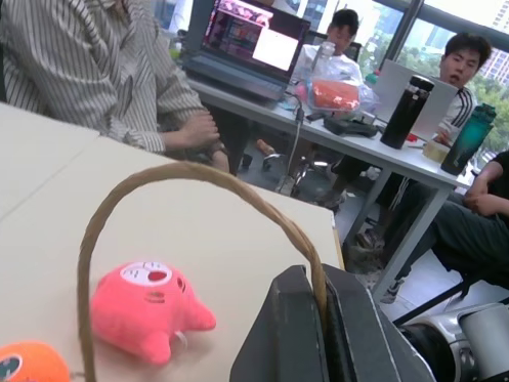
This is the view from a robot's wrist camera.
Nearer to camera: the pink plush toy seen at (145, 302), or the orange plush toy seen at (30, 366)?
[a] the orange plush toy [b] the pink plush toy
[a]
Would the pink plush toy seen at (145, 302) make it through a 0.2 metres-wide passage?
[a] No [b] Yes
[b]
